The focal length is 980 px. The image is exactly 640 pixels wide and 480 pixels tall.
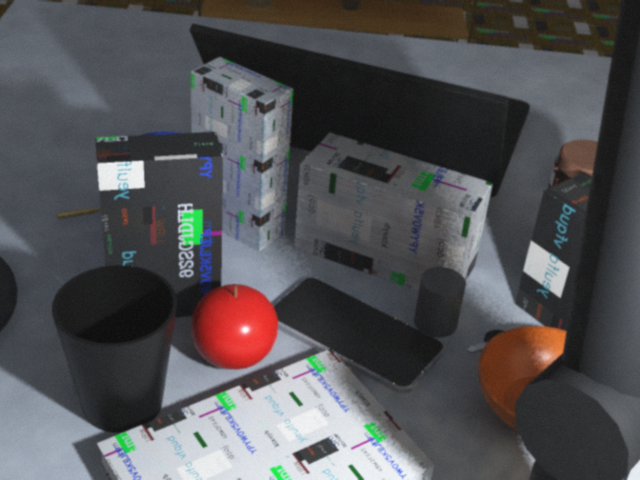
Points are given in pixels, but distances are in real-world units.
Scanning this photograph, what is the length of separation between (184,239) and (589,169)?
1.201 ft

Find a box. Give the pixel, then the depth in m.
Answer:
(388, 211), 0.889 m

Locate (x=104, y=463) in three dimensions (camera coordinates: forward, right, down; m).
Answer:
(0.735, -0.160, 0.166)

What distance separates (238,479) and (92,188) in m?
0.422

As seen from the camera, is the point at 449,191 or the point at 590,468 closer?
the point at 590,468

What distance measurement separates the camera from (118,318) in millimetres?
782

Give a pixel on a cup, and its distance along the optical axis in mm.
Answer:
[110, 316], 779 mm

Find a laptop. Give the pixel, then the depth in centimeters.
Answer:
(381, 106), 95.6 centimeters

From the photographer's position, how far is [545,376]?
0.558m

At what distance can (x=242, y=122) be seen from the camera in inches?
34.78

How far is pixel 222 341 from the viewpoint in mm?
786

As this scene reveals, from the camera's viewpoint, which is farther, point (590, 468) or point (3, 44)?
point (3, 44)

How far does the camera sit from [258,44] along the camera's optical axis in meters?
0.930

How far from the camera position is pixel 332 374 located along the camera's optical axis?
80.0cm

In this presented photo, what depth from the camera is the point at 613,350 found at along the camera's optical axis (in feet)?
1.725

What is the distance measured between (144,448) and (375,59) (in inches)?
28.33

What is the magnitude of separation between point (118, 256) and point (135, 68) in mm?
475

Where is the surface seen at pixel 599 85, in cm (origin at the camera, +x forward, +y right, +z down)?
(128.5, 36.8, -20.4)

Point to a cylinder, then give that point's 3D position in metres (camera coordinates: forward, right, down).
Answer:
[439, 301], at (0.851, 0.104, 0.053)

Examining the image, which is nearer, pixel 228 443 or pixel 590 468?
pixel 590 468

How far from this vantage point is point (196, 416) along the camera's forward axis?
0.754 meters
